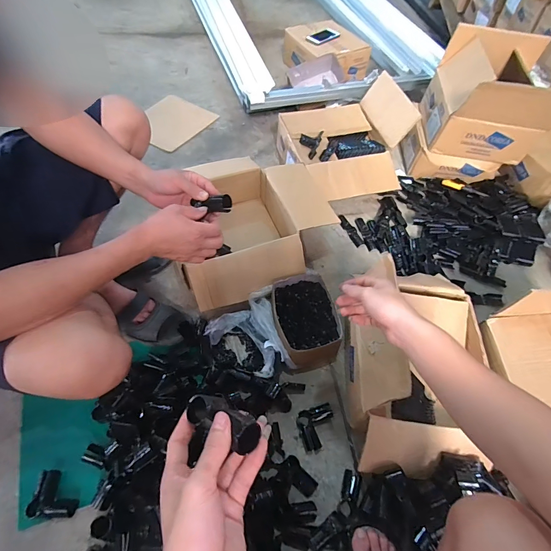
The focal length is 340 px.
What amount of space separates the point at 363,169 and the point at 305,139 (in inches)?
8.29

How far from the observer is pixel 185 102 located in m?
1.386

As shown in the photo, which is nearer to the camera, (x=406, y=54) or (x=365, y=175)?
(x=365, y=175)

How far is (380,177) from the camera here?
110.1cm

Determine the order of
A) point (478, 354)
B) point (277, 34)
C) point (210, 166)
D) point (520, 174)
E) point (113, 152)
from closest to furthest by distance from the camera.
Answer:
1. point (113, 152)
2. point (478, 354)
3. point (210, 166)
4. point (520, 174)
5. point (277, 34)

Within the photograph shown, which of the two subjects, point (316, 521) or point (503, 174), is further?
point (503, 174)

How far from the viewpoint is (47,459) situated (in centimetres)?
70.3

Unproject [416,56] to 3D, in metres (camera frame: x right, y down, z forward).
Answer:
(0.590, -0.914, 1.418)

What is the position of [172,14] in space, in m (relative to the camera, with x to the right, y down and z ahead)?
(-0.573, -1.452, 1.889)

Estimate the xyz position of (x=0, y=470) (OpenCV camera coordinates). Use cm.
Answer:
(-55.9, 39.7, 69.2)

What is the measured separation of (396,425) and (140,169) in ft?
2.313

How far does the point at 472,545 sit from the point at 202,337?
0.637 m

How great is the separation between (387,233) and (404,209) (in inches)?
5.97

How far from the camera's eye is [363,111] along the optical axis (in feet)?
4.013

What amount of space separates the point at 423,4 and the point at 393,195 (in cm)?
155.8

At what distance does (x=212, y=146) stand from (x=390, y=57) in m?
0.931

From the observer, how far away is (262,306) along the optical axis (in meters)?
0.861

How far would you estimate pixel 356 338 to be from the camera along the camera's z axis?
0.759 metres

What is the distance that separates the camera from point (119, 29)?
5.443 ft

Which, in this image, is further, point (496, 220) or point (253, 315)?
point (496, 220)

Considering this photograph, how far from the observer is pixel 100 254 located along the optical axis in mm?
523

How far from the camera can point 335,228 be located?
1.092 metres

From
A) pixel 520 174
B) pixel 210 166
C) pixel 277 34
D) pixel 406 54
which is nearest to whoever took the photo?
pixel 210 166
